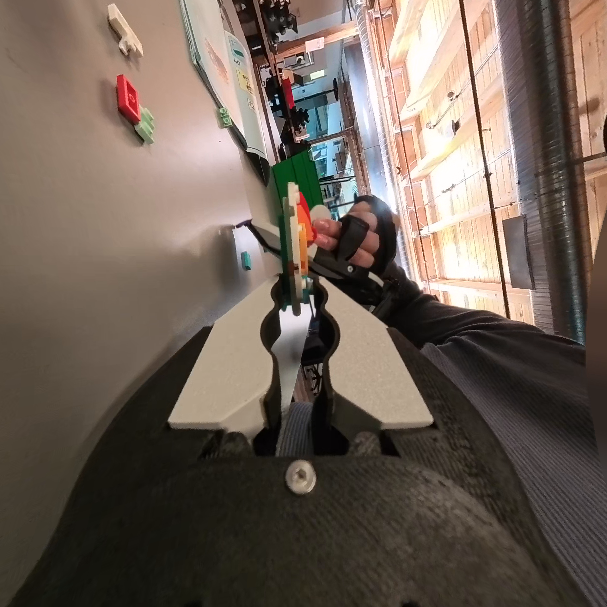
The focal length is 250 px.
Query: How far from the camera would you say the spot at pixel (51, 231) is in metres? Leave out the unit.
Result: 0.069
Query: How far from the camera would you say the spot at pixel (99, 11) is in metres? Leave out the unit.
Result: 0.109
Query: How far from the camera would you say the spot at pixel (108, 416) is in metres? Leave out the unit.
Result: 0.073
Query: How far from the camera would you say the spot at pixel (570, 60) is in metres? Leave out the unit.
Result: 1.843
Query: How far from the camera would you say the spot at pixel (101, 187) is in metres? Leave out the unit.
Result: 0.089
